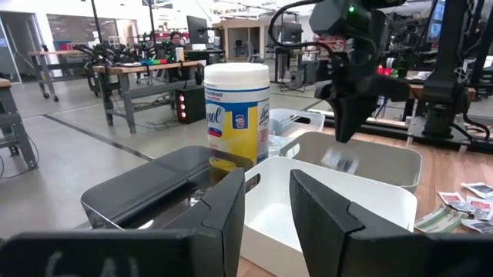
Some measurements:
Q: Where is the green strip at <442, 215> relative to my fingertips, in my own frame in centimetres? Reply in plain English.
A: My fingers reach the green strip at <442, 215> once I move 28.0 centimeters to the right, 17.5 centimeters down and 21.4 centimeters forward.
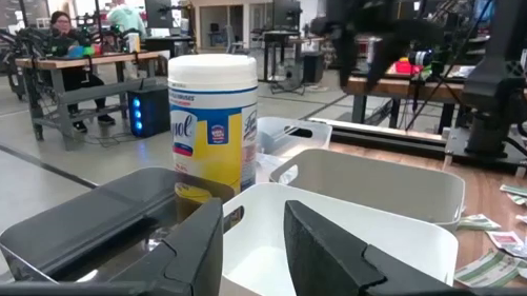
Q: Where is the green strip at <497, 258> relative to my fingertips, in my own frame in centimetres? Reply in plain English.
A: My fingers reach the green strip at <497, 258> once I move 28.9 centimeters to the right, 17.4 centimeters down and 22.1 centimeters forward.
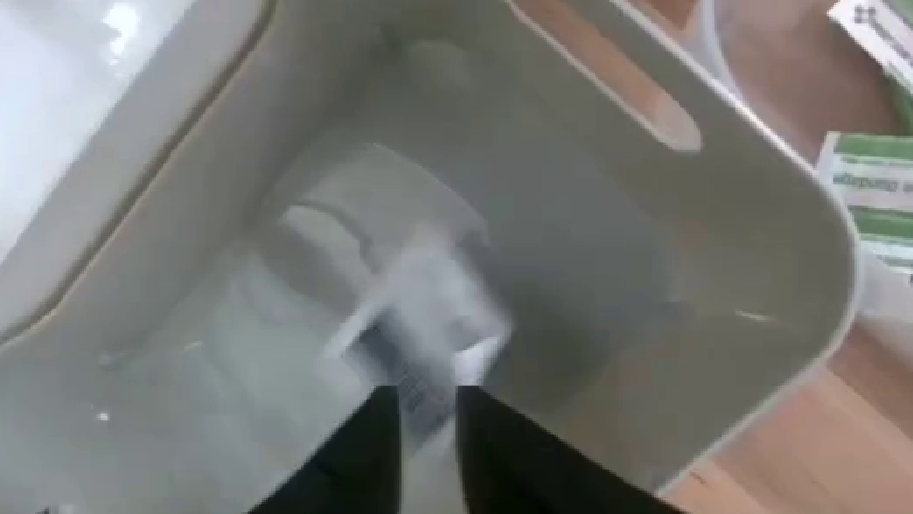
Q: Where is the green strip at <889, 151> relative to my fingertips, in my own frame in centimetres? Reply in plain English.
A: My fingers reach the green strip at <889, 151> once I move 12.6 centimeters to the right, 4.2 centimeters up and 6.2 centimeters forward.
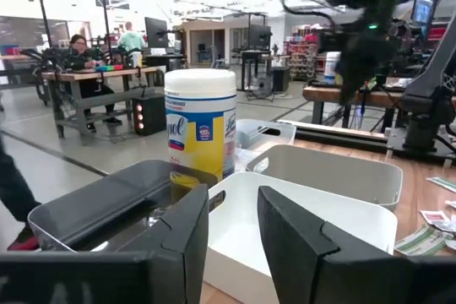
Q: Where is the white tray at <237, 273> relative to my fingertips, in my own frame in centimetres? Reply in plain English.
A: My fingers reach the white tray at <237, 273> once I move 1.4 centimeters to the right, 14.1 centimeters down and 11.2 centimeters forward.
